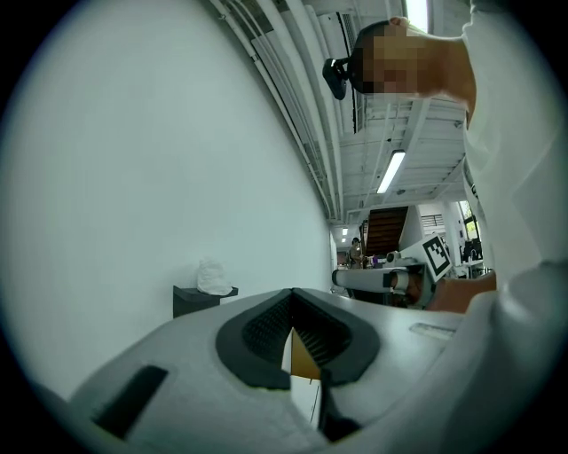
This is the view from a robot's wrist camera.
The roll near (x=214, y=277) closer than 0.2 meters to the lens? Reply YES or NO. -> NO.
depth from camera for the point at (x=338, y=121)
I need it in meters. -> 1.200 meters.
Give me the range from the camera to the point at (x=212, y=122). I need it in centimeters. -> 42.5 centimeters.
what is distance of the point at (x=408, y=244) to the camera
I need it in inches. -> 136.0 inches.
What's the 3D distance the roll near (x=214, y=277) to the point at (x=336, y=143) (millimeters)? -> 1783 millimeters.
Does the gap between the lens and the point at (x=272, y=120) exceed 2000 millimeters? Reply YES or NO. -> NO.
